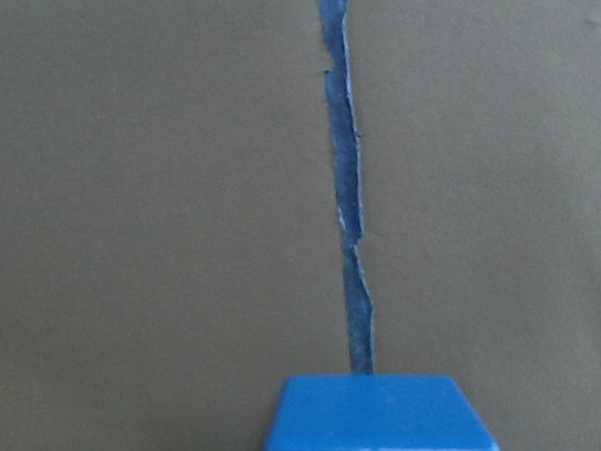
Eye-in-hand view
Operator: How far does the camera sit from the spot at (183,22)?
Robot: About 0.179 meters.
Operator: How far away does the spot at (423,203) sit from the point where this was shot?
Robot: About 0.171 meters.
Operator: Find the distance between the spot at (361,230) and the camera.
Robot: About 0.174 meters.
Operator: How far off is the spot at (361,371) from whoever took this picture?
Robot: About 0.174 meters.
